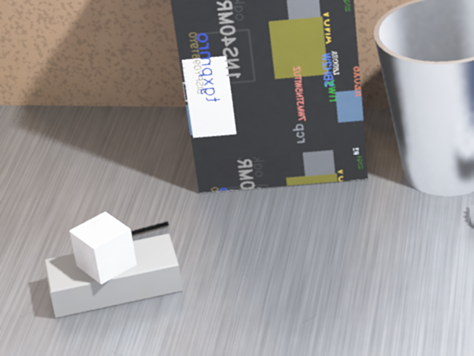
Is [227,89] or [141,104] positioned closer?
[227,89]

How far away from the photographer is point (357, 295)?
90.2cm

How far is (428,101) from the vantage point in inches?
36.46

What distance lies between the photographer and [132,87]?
108.5 cm

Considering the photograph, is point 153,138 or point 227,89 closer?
point 227,89

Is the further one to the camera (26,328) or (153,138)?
(153,138)

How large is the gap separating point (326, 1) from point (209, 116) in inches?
3.95

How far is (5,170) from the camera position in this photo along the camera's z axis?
104.6 centimetres

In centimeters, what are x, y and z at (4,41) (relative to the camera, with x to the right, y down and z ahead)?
(-15.1, -8.9, 108.4)

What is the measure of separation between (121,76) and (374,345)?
0.303 m

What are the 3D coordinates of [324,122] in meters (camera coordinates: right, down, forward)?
(0.051, -0.033, 0.970)

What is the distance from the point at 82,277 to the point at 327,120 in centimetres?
17.3

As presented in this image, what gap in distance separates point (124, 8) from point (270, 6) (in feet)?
0.503

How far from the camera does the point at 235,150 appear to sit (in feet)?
3.221

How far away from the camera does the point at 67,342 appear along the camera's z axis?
0.896 m

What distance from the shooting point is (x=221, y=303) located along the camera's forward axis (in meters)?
0.909

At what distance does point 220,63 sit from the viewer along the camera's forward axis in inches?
37.37

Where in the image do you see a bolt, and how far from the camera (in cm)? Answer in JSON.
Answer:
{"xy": [149, 228], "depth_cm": 97.1}
